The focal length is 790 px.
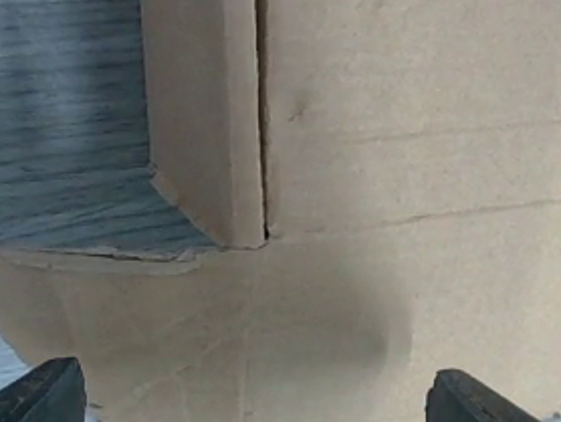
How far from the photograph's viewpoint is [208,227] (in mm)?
149

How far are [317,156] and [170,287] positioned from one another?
0.034 meters

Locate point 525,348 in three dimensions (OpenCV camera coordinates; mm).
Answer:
(54, 31, 174)

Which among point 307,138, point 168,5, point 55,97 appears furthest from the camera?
point 55,97

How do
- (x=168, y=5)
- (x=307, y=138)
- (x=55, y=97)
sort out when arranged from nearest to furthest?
(x=307, y=138) → (x=168, y=5) → (x=55, y=97)

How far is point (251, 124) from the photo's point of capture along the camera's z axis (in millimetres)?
131

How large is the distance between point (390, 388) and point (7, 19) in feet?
0.365

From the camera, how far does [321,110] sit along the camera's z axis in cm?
13.5

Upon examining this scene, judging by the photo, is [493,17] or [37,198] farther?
[37,198]

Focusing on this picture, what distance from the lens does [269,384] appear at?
148mm

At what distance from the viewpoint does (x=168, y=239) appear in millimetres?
197

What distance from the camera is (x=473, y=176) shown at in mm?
152

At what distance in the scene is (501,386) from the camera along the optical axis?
17.6cm

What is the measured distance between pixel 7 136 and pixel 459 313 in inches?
4.13

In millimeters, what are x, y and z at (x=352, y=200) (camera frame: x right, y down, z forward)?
(13, -2, 143)

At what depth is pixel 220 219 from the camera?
0.463 ft

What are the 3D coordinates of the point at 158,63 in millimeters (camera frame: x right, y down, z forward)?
(-26, -31, 171)

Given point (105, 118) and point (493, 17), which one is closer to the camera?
point (493, 17)

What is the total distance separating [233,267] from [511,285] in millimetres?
63

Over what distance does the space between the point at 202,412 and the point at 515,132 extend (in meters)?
0.080

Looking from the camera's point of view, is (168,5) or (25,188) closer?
(168,5)

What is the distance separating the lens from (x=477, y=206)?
0.509 feet

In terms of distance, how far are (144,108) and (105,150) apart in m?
0.013
